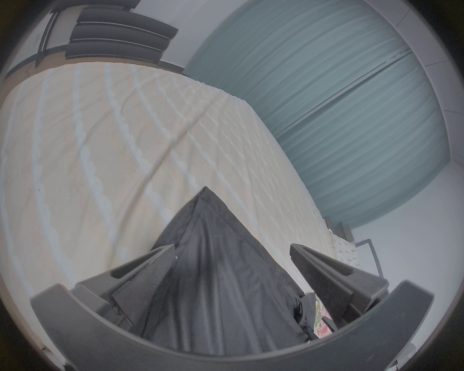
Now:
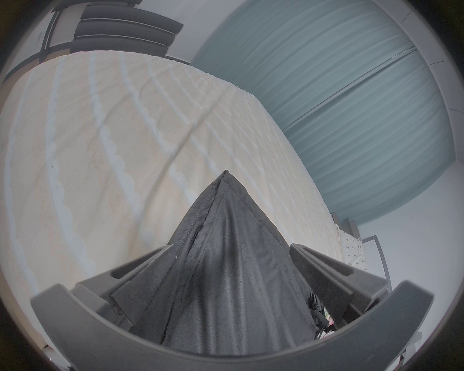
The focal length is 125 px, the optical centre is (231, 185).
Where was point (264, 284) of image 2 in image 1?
[243, 299]
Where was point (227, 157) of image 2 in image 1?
[209, 171]
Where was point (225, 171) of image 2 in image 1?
[205, 187]
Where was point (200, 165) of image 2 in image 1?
[178, 183]
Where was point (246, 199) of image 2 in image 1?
[226, 215]
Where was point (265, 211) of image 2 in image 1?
[247, 225]
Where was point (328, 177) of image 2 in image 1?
[322, 182]
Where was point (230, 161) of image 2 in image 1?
[212, 176]
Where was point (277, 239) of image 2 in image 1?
[259, 253]
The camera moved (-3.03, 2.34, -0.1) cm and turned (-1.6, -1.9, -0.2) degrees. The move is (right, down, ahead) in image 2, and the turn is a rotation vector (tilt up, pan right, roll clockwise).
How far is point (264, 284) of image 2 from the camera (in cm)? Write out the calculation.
In image 1: (243, 299)
Lens distortion: too large to triangulate
Estimated depth ≈ 17.4 cm
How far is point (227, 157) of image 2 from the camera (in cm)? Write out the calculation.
In image 1: (209, 171)
Lens distortion: small
With the camera's turn undone = (209, 171) rotated by (1.6, 1.9, 0.2) degrees = (213, 167)
Disparity in x = 213 - 227 = -14 px
Pixels from centre = 213 - 231 = -18 px
Depth = (focal length · move right - pixels from centre · move ahead) / disparity = (125 · (-3.03) - (-18) · (-0.1)) / (-14) = (-378.75 - 1.8) / (-14) = -380.55 / (-14) = 27.2 cm
